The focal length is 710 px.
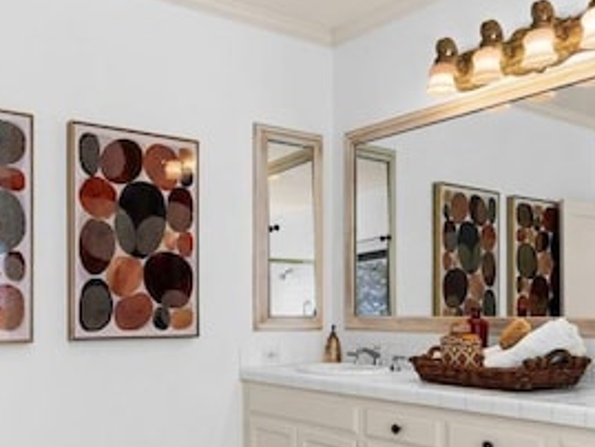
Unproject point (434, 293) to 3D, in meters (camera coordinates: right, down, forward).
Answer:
(0.62, 0.33, 3.32)

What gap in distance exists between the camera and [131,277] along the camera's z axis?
307 cm

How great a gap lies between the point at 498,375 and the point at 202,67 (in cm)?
200

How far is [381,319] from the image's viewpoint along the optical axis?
3.54 metres

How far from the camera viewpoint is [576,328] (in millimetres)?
2734

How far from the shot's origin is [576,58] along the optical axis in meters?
2.91

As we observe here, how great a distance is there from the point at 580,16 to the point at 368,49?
1.17m

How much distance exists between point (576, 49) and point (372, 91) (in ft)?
3.64

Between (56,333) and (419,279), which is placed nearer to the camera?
(56,333)

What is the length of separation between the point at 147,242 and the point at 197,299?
376 millimetres

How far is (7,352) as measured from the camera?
8.91 ft

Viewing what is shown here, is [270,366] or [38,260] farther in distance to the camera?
[270,366]

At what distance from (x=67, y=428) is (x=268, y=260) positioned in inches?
51.2

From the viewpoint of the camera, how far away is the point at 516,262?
3.04 m

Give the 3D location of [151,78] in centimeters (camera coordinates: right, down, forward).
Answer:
(-68, -65, 331)

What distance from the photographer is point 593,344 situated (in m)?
2.76

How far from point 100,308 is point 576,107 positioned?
6.80 ft

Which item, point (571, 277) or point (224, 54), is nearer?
point (571, 277)

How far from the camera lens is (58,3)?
306 cm

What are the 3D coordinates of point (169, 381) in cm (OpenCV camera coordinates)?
(-60, 73, 318)

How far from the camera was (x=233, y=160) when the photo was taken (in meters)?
3.55
